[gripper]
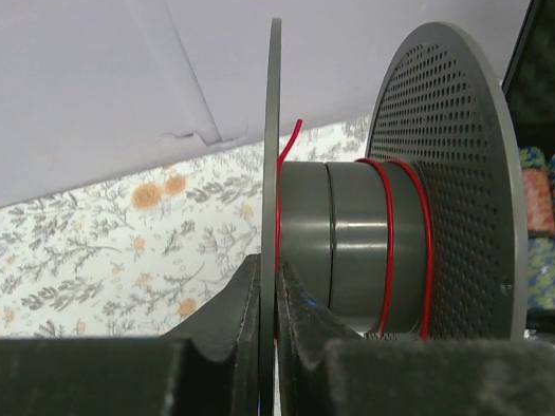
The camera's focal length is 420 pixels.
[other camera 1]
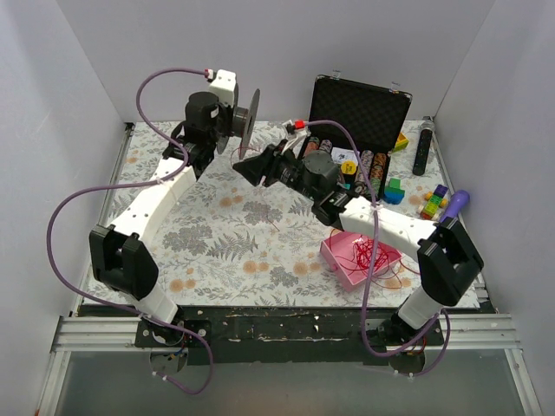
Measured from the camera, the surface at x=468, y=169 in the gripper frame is 0.136 metres away.
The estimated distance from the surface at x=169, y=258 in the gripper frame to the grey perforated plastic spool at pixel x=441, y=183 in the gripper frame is 0.394 metres.
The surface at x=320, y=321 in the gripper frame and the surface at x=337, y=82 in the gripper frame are 0.456 metres apart.
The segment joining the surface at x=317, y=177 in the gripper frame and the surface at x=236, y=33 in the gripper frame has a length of 0.284 metres.
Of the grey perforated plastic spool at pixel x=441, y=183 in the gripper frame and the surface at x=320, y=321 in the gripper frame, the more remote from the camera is the grey perforated plastic spool at pixel x=441, y=183 in the gripper frame.
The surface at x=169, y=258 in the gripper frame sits 0.494 metres from the camera.
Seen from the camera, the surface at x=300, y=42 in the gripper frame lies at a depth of 0.446 metres.
